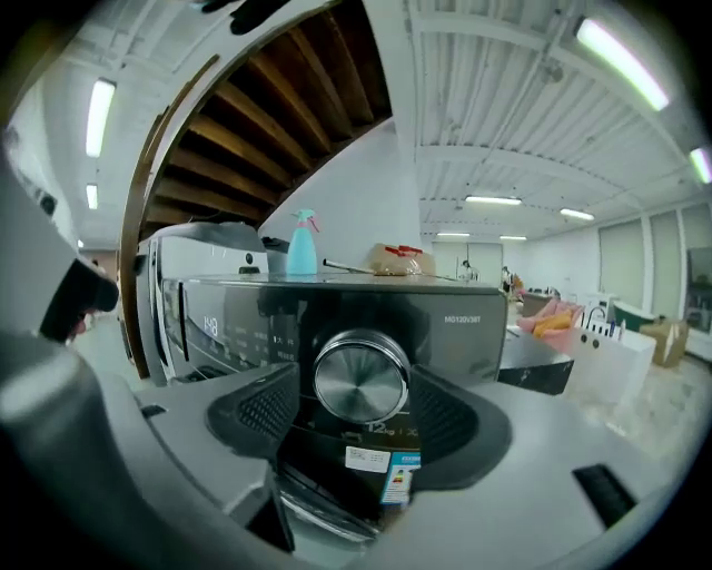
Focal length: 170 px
Which of the spot at x=416, y=195 and the plain white wall at x=362, y=188 is at the greater distance from the camera?
spot at x=416, y=195
Which of the spot at x=306, y=168 and the spot at x=491, y=182 is at the greater distance from the camera?
spot at x=491, y=182
Which of the spot at x=282, y=355 and the spot at x=436, y=232 is at the greater distance from the camera?
spot at x=436, y=232
